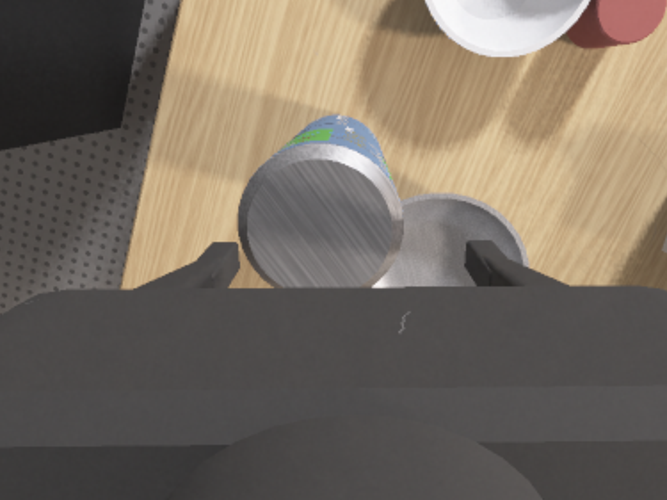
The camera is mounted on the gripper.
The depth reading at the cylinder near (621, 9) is 197 mm.
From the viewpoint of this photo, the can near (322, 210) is 137 mm away.
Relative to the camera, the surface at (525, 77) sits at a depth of 243 mm.
